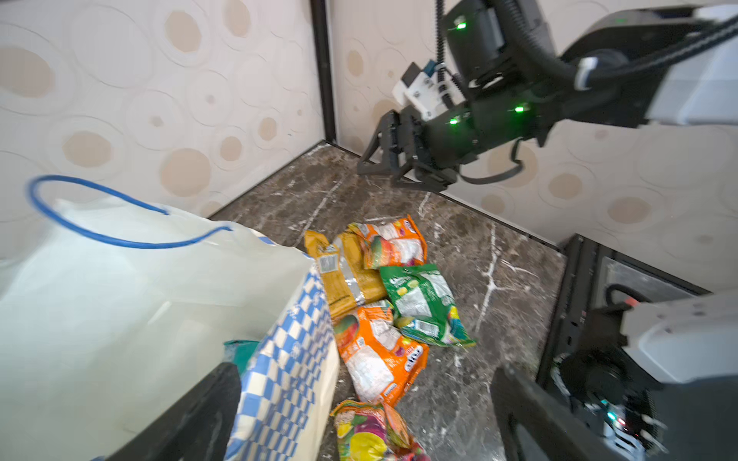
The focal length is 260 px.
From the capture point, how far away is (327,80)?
74.6cm

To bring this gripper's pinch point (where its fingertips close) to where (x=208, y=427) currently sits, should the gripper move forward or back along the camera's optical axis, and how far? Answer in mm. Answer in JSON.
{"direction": "back", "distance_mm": 17}

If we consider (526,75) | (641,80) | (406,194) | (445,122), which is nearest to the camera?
(641,80)

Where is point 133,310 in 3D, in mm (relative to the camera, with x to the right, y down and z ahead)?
(-307, 100, 338)

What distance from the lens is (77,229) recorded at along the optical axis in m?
0.260

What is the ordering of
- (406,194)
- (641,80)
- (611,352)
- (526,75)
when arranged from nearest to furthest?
(641,80) → (526,75) → (611,352) → (406,194)

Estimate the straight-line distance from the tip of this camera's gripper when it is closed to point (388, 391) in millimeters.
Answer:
324

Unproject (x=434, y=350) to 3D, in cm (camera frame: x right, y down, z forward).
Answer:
(11.5, 18.9, 43.2)

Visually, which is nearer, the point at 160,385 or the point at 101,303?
the point at 101,303

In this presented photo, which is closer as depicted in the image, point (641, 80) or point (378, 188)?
point (641, 80)

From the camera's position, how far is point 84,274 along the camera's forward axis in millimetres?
278

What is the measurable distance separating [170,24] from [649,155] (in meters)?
0.849

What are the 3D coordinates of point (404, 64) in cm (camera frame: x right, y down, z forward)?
(9.0, -36.5, 60.5)

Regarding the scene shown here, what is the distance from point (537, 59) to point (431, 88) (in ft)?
0.453

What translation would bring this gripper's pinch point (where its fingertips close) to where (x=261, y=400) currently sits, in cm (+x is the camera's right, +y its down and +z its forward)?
(-7.2, 5.9, 8.1)

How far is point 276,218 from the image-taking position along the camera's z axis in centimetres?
61.6

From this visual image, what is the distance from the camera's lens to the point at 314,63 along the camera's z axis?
71.8 cm

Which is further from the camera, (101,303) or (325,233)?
(325,233)

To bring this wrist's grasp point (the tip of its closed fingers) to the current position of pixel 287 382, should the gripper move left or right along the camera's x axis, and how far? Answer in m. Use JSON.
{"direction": "left", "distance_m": 0.065}

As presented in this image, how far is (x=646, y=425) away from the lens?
1.182ft

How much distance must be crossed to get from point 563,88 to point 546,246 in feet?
1.521

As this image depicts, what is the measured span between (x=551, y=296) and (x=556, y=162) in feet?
0.839

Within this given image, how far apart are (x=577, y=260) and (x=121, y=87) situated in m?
0.909

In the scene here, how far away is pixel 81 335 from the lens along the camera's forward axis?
11.44 inches

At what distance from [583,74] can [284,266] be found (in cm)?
29.1

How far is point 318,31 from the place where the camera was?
66.0cm

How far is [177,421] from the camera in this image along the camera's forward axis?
0.067m
